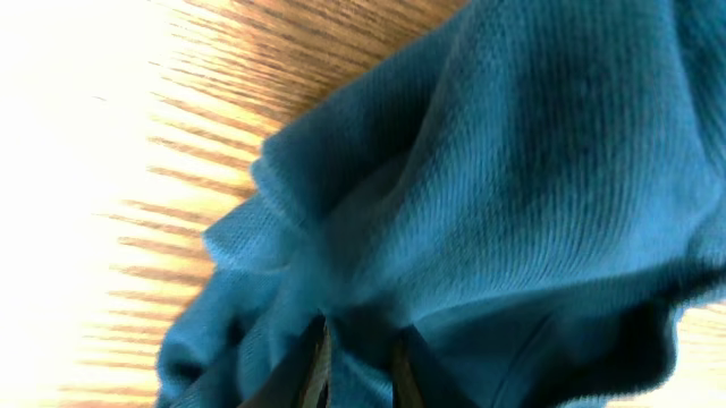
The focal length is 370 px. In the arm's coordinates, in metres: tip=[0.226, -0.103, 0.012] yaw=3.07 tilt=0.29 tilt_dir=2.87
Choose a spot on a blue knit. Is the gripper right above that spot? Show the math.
Blue knit: at (512, 170)
Spot straight below the gripper: (359, 334)
Gap right in the picture ≈ 0.032 m
Gap up in the picture ≈ 0.044 m
Picture right, in the arm's axes = (cos(yaw), sin(yaw)) = (cos(3.07), sin(3.07)) = (-0.997, 0.072)
Picture up, in the arm's axes = (-sin(yaw), cos(yaw)) = (-0.072, -0.997)
Move = gap right · picture right + gap up · picture up = 0.032 · (-0.997, 0.072) + 0.044 · (-0.072, -0.997) = (-0.035, -0.042) m
Target = tip + move = (0.226, -0.103) + (-0.035, -0.042) = (0.191, -0.145) m
Length of the move = √((-0.035)² + (-0.042)²) = 0.055 m
Lined up (within 0.02 m)? 0.055 ≥ 0.02, so no
